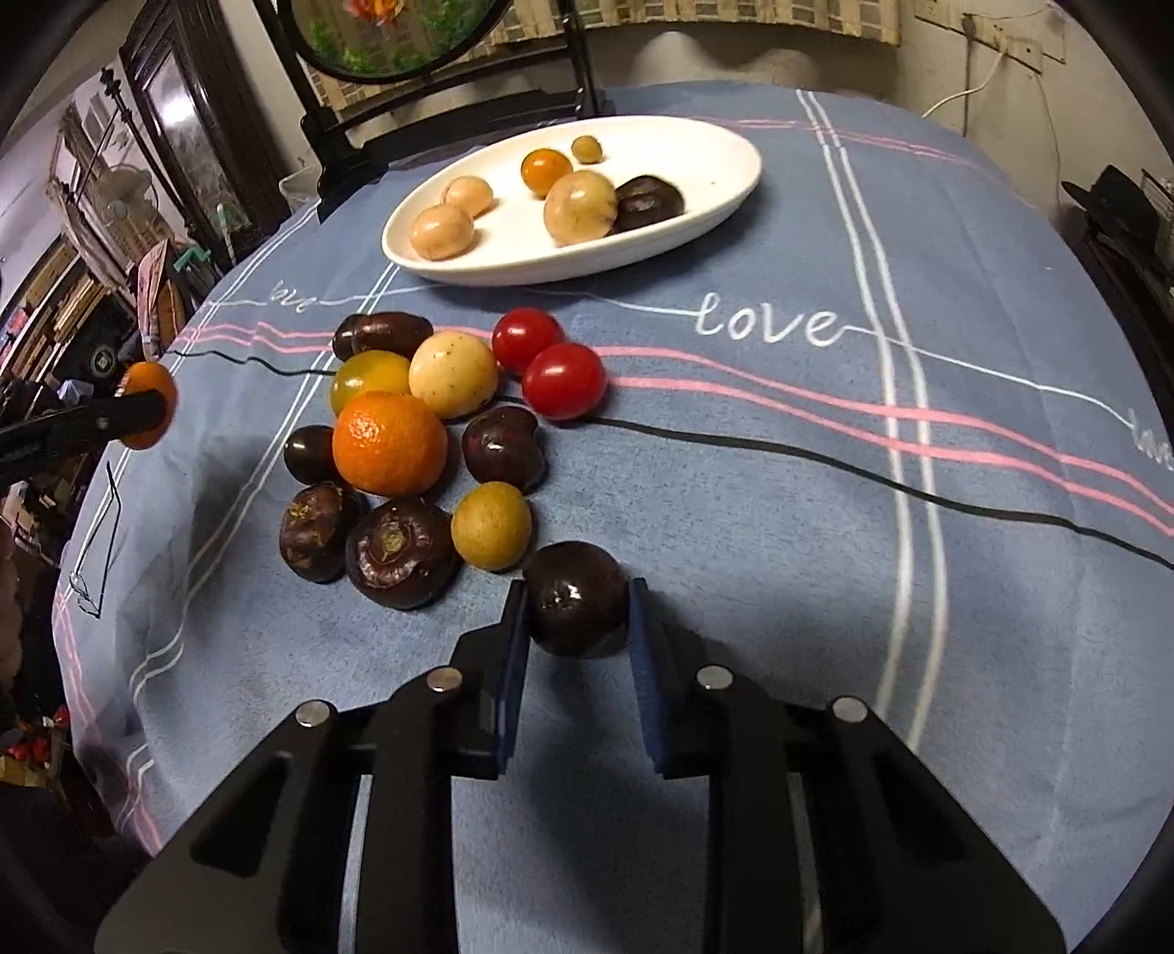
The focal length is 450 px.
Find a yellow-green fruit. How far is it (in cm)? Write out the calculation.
Pixel: (491, 521)
Edge pixels: (479, 567), (505, 483)
Apparent size = sqrt((505 - 479)^2 + (567 - 483)^2) = 88 px
Actual size ≈ 2.8 cm
Distance from the camera = focal length * actual size / apparent size = 450 * 2.8 / 88 = 14.3 cm
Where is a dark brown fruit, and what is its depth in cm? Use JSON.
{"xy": [401, 555], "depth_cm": 14.1}
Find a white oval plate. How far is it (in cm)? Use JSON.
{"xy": [711, 164], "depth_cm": 25.2}
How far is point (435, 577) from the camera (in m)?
0.14
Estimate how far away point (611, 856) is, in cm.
9.1
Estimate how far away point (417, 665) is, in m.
0.13
